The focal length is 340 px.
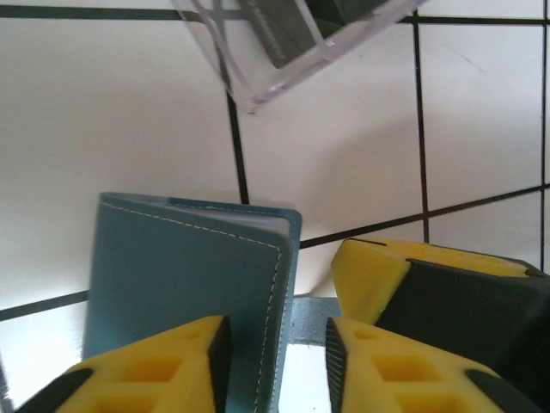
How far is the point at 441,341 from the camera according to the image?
97mm

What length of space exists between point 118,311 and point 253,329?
0.056m

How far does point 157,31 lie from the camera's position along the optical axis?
126mm

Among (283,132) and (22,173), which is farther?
(283,132)

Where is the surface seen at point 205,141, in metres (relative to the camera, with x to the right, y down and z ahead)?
(-0.027, -0.027, 0.137)

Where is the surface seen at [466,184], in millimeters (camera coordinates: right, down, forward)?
(111, -14, 193)

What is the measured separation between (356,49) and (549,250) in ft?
0.642

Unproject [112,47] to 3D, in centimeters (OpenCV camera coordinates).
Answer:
(-5.8, -5.8, 12.1)

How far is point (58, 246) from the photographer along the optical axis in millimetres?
122

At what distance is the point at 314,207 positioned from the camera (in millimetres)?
159

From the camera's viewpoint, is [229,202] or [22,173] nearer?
[22,173]

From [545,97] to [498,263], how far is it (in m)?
0.155

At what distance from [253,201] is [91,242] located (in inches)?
2.55

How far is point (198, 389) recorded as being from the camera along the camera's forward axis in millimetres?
68

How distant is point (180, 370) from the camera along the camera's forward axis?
6.4cm

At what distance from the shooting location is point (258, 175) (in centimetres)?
14.7

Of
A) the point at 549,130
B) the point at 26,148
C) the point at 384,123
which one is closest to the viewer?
the point at 26,148

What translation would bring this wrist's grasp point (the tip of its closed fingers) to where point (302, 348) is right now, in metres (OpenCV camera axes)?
(0.013, 0.034, 0.071)

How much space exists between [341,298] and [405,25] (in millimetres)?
135

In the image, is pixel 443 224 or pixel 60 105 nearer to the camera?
pixel 60 105

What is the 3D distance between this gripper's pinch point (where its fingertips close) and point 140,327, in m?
0.047

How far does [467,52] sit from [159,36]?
15.9 centimetres

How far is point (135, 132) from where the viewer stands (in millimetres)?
127

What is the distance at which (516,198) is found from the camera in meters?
0.211

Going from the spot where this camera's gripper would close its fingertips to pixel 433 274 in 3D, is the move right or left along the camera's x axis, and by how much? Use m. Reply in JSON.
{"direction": "right", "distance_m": 0.046}

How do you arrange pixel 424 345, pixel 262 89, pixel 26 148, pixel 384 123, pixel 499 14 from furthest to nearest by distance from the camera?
pixel 499 14 > pixel 384 123 > pixel 262 89 > pixel 26 148 > pixel 424 345

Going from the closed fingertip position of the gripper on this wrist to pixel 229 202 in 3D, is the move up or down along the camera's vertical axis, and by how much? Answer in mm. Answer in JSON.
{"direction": "up", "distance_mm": 37}
